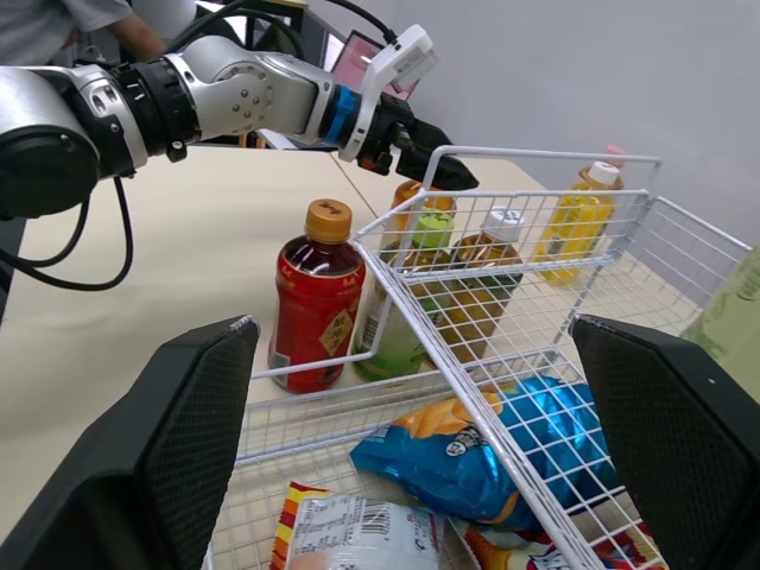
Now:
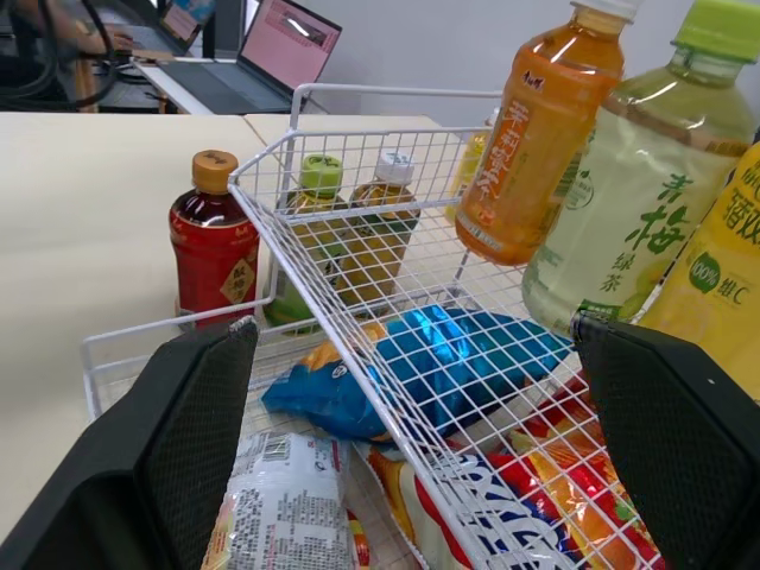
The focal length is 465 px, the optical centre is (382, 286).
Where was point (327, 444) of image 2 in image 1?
[425, 519]
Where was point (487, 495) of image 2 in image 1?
out of view
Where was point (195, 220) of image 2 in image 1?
[303, 268]
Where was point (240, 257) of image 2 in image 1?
[343, 307]
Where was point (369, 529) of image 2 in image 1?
out of view
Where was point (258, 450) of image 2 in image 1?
[355, 519]
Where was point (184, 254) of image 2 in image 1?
[288, 301]
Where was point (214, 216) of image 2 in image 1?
[321, 265]
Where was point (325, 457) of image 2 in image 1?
[425, 535]
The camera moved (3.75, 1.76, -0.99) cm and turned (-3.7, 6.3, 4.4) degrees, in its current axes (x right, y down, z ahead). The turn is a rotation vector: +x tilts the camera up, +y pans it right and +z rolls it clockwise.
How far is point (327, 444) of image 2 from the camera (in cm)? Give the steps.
Match in image 1: (425, 519)
Lens distortion: small
Corrected for the turn = (425, 519) rotated by (3.7, -6.3, -4.4) degrees = (389, 479)
Parallax in x = 389 - 327 = 62 px
Pixels from centre = 389 - 382 = 7 px
Depth = (focal length * move right - pixels from centre * move ahead) / parallax = (465 * 3.75 - 7 * (-0.99)) / 62 = (1743.75 - (-6.93)) / 62 = 1750.68 / 62 = 28.2 cm
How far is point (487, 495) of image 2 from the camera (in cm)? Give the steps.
Match in image 1: out of view, so can't triangulate
Depth ~ 22.8 cm
